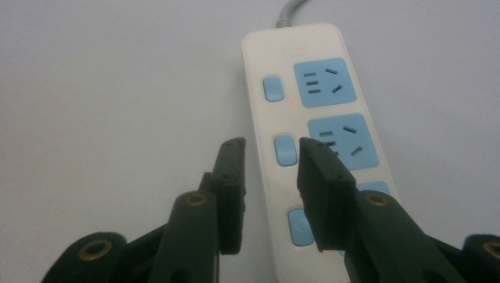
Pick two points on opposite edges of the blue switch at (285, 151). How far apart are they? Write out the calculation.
True size ≈ 1.8 cm
Edges: (283, 135), (288, 166)
Apparent size = √((288 - 283)² + (166 - 135)²) = 31 px
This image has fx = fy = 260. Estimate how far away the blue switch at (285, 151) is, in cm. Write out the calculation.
Distance = focal length · true size / apparent size = 260 · 1.8 / 31 = 15.1 cm
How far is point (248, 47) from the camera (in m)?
0.177
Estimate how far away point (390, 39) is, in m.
0.212
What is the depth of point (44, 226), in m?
0.163
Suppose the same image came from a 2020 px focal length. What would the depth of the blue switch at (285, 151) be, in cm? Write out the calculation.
Distance = focal length · true size / apparent size = 2020 · 1.8 / 31 = 117.3 cm
